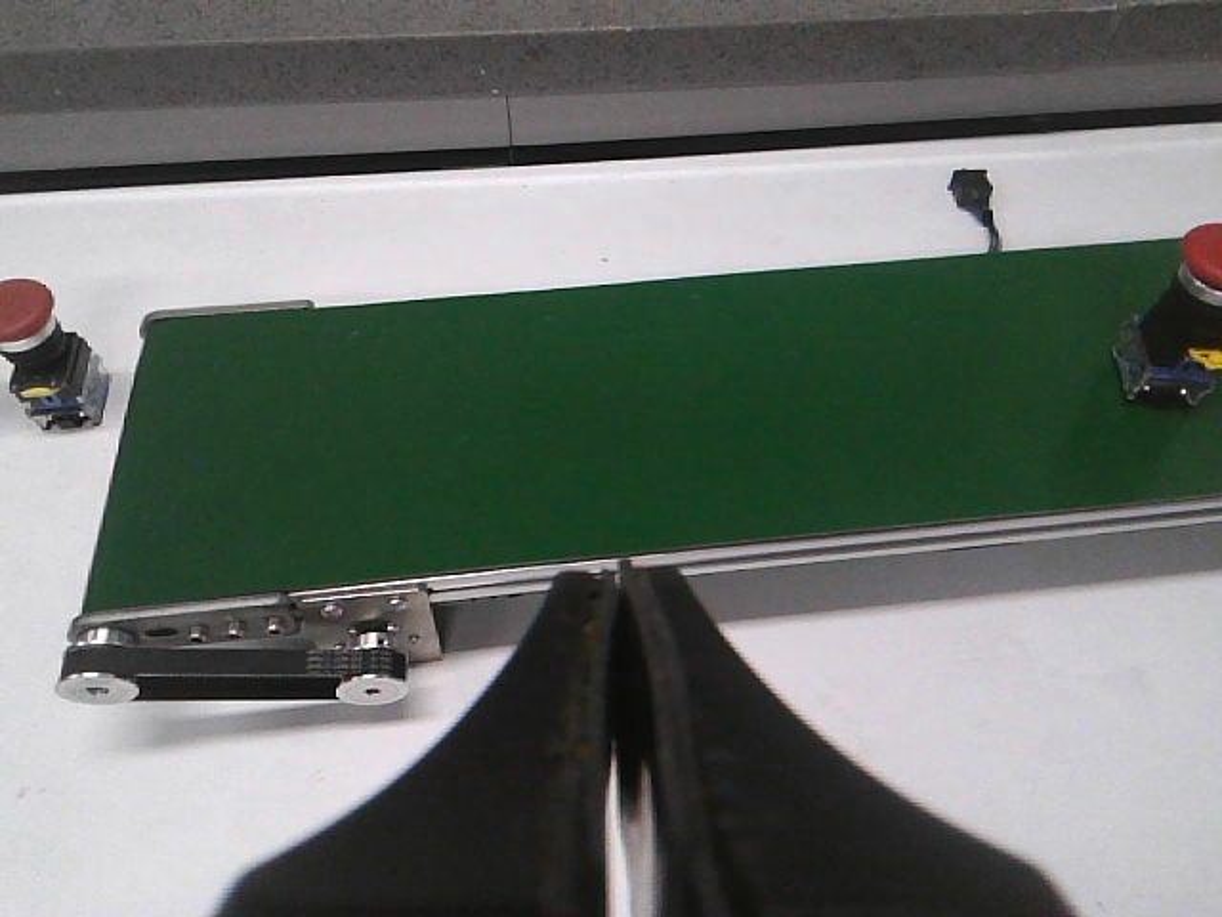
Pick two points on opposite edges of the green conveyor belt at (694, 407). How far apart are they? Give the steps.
True size ≈ 43.4 cm
Opposite edges: (116, 466), (1112, 366)
Apparent size = √((1112 − 116)² + (466 − 366)²) = 1001 px
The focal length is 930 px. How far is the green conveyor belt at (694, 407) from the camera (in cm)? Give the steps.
Depth = focal length × true size ÷ apparent size = 930 × 43.4 ÷ 1001 = 40.3 cm
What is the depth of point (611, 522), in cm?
37.6
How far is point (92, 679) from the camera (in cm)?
33.5
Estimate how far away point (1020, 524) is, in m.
0.381
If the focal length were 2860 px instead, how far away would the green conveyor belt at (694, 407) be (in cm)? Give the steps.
Depth = focal length × true size ÷ apparent size = 2860 × 43.4 ÷ 1001 = 124.0 cm
